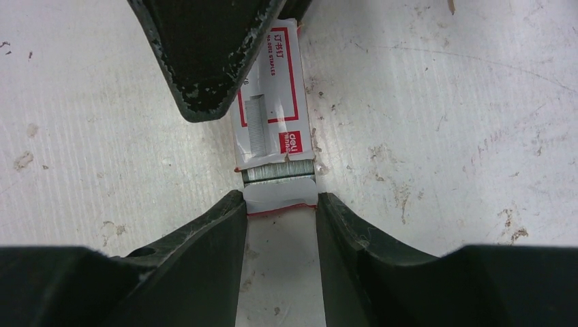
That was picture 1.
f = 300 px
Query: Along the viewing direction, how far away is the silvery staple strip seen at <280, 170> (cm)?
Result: 14.5
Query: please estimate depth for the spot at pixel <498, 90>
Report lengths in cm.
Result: 15.3
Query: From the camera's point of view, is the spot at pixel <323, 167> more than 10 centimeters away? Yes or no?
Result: yes
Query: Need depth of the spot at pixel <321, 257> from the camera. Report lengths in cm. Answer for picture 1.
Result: 12.3
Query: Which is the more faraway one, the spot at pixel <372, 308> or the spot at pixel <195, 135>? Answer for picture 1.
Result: spot at pixel <195, 135>
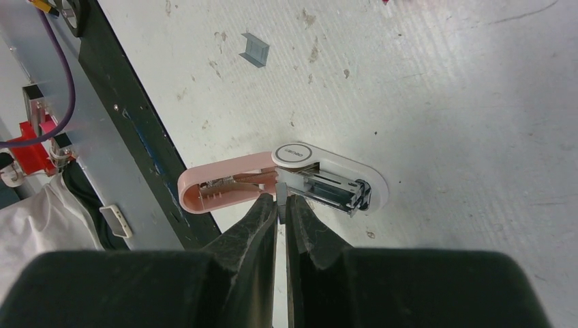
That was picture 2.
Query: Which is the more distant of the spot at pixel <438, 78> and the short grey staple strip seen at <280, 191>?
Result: short grey staple strip seen at <280, 191>
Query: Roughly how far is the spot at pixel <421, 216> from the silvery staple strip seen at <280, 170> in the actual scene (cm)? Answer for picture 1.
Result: 7.7
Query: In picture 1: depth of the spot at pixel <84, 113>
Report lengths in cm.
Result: 15.5
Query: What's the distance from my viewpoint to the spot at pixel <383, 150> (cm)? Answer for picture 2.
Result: 14.7
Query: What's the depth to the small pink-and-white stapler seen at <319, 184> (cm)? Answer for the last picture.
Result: 16.0
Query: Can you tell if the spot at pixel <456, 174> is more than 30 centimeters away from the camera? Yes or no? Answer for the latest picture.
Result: no
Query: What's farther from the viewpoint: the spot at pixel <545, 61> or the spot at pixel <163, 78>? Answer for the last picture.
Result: spot at pixel <163, 78>
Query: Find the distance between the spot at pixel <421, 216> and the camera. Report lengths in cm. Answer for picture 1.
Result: 15.2
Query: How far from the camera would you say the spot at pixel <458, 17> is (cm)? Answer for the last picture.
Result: 10.3
